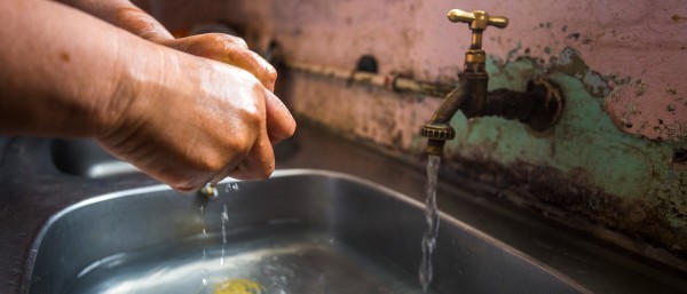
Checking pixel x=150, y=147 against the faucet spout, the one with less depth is pixel x=150, y=147.
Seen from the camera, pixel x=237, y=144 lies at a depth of 33 centimeters.
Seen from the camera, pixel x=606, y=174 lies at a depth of 50 centimeters.
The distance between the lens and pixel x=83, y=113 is 29 centimeters.
